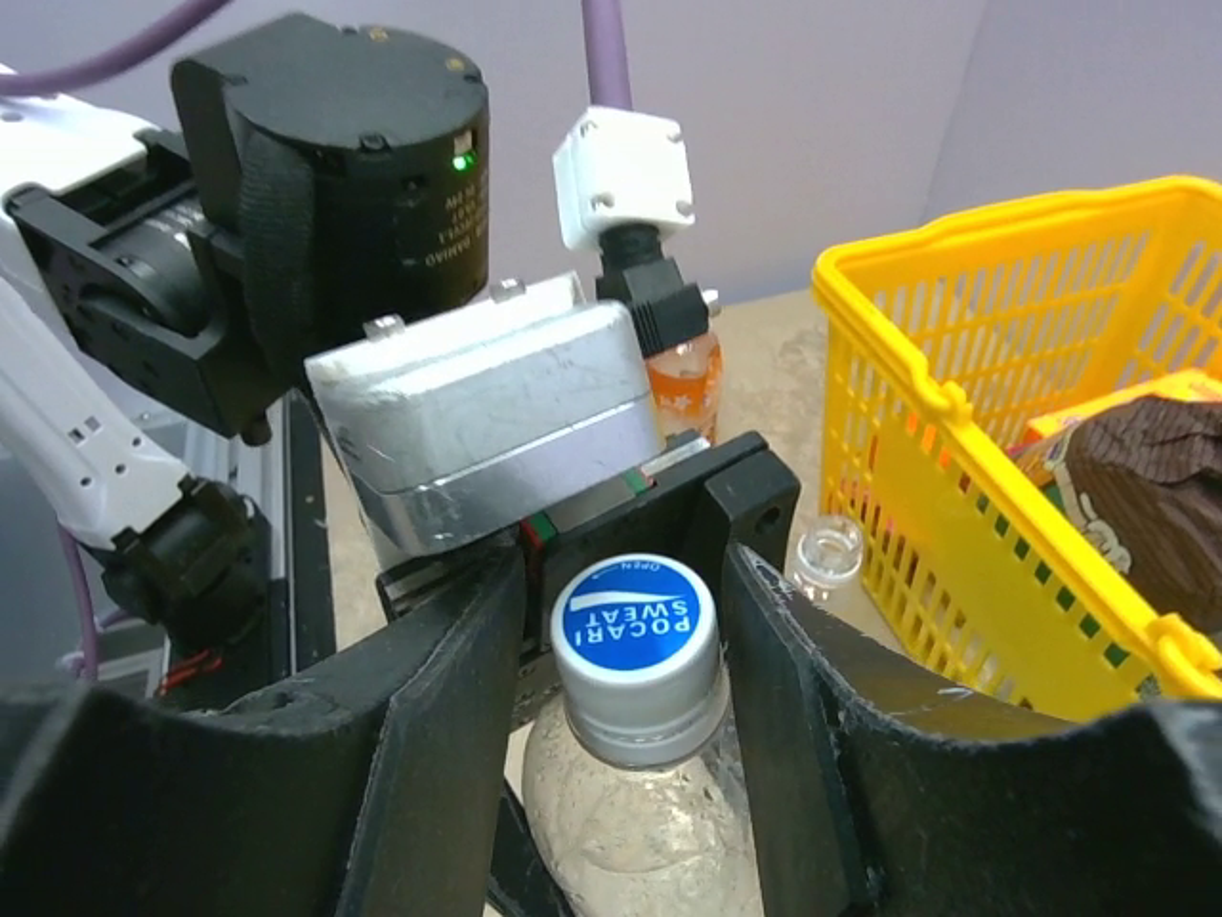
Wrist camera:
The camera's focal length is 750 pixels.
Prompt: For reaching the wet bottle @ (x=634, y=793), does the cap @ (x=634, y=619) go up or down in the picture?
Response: down

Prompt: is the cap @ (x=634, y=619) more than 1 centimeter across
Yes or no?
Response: yes

